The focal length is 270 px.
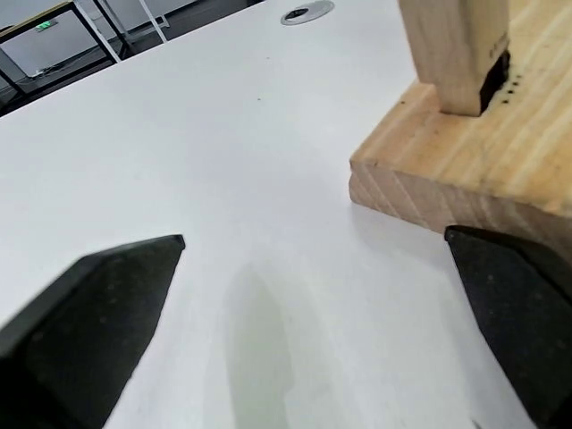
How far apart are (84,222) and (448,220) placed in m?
0.205

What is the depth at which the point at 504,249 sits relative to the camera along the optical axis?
0.214ft

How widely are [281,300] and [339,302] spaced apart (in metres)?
0.023

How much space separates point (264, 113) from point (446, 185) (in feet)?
0.483

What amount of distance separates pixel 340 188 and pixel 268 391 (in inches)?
3.66

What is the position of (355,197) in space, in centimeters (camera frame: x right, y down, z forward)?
(2.6, -1.4, 12.6)

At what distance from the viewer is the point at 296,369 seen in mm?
93

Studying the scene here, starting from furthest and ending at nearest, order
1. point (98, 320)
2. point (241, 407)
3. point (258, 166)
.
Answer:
point (258, 166) > point (241, 407) > point (98, 320)

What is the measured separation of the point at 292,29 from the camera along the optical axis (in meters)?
0.283

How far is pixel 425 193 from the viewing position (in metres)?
0.096

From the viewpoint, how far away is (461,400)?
78mm

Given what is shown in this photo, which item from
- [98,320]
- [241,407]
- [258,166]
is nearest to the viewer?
[98,320]

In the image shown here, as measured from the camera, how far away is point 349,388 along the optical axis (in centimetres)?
8.5

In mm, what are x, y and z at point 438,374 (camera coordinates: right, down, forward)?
(42, 44, 82)

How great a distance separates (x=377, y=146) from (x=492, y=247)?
0.057 m

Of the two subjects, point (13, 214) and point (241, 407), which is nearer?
point (241, 407)

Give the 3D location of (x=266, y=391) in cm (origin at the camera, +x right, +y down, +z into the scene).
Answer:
(-1.1, 5.5, 9.1)

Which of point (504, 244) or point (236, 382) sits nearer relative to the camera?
point (504, 244)

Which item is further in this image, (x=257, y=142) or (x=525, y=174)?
(x=257, y=142)

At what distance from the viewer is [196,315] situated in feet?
0.373

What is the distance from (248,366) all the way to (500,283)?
83 millimetres

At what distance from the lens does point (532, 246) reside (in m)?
0.066

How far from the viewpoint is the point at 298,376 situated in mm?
91
